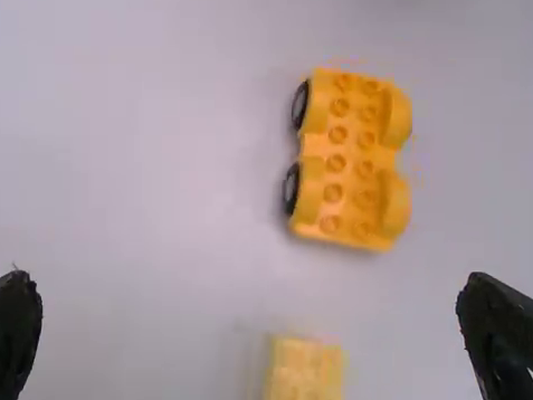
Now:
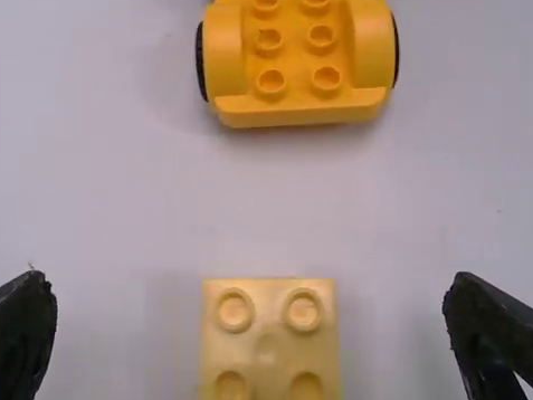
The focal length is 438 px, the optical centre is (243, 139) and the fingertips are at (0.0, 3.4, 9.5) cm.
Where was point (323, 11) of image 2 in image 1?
[370, 178]
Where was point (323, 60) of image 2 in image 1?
[363, 214]
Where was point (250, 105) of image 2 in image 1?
[315, 232]
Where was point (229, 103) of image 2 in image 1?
[303, 228]
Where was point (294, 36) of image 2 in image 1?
[350, 193]
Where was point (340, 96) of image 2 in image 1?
[367, 240]
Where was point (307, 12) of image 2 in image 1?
[361, 177]
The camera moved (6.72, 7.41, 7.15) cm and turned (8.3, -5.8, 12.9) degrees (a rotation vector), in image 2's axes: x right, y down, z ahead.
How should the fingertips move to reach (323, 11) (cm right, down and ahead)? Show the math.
Same point in image 1: (370, 178)
Lens distortion: small
Corrected for the turn = (370, 178) rotated by (-8.3, 5.8, -12.9) degrees = (436, 209)
Parallax in y = 209 - 11 = 198 px
Pixels from centre = 209 - 139 = 70 px
Depth = (focal length × move down - pixels from centre × move ahead) / parallax = (438 × 7.41 - 70 × 7.15) / 198 = (3245.58 - 500.5) / 198 = 2745.08 / 198 = 13.9 cm
Right of the camera = (x - centre x) × depth / focal length = (323 - 243) × 13.9 / 438 = 2.5 cm
Down from the camera = (y - centre y) × depth / focal length = (11 - 139) × 13.9 / 438 = -4.1 cm
From the fingertips = (right, down, depth) - fingertips = (2.5, -4.1, 13.9) - (0.0, 3.4, 9.5) = (2.5, -7.5, 4.4) cm
Between the fingers? no
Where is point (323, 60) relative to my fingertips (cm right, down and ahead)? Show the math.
Same point in image 1: (363, 214)
Lens distortion: small
Corrected for the turn = (363, 214) rotated by (-8.3, 5.8, -12.9) degrees = (439, 249)
Parallax in y = 249 - 60 = 189 px
Pixels from centre = 249 - 139 = 110 px
Depth = (focal length × move down - pixels from centre × move ahead) / parallax = (438 × 7.41 - 110 × 7.15) / 189 = (3245.58 - 786.5) / 189 = 2459.08 / 189 = 13.0 cm
Right of the camera = (x - centre x) × depth / focal length = (323 - 243) × 13.0 / 438 = 2.4 cm
Down from the camera = (y - centre y) × depth / focal length = (60 - 139) × 13.0 / 438 = -2.3 cm
From the fingertips = (right, down, depth) - fingertips = (2.4, -2.3, 13.0) - (0.0, 3.4, 9.5) = (2.4, -5.7, 3.5) cm
Between the fingers? no
